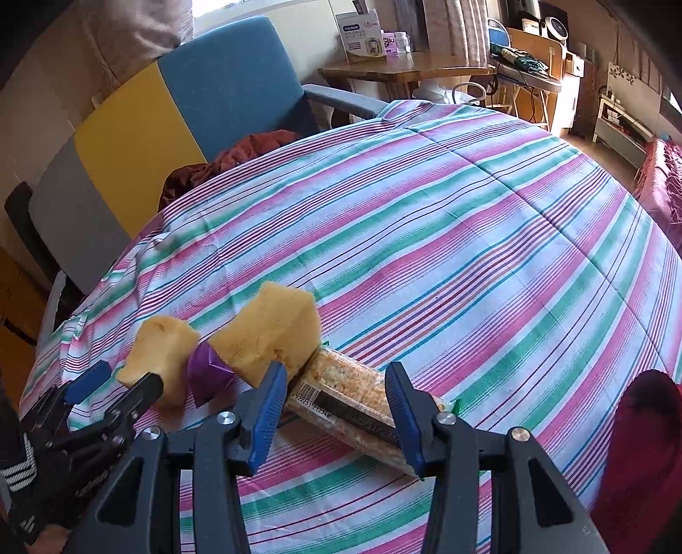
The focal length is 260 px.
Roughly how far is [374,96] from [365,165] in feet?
3.46

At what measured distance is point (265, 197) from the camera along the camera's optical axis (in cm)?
31.6

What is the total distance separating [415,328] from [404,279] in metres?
0.04

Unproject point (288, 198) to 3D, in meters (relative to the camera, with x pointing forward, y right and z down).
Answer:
(0.304, -0.057, -0.122)

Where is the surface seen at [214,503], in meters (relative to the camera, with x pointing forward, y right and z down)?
(0.042, -0.028, 0.048)

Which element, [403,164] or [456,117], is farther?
[456,117]

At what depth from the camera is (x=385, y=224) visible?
24.6cm

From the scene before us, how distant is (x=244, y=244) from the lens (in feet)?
0.92

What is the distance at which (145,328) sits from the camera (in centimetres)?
19.8

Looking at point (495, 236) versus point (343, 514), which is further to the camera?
point (495, 236)

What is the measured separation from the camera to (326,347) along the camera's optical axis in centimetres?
17.9

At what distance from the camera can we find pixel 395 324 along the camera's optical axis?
192 millimetres

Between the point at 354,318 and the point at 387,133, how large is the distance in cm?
31.5

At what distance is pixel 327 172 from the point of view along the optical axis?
0.32 meters

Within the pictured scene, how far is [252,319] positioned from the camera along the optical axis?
14.3cm

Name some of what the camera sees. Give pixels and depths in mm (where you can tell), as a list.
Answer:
- wooden side table [397,73]
- snack bar [354,405]: 149 mm
- purple packet [207,367]: 168 mm

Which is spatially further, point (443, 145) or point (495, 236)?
point (443, 145)

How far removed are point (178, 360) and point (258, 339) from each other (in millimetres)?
112
